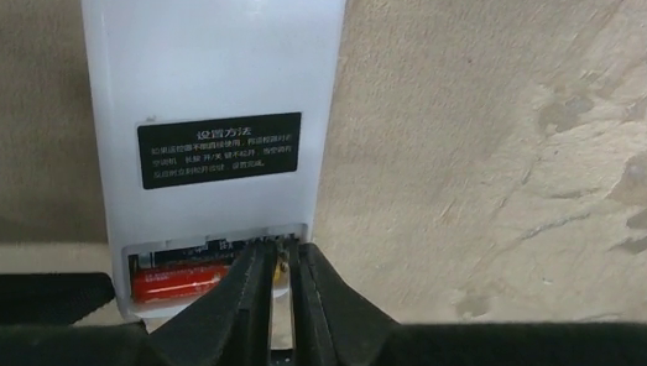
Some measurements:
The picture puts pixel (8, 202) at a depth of 143 mm.
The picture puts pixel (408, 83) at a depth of 143 mm.
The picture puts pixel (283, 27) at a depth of 114 mm.
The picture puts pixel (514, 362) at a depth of 34 mm.
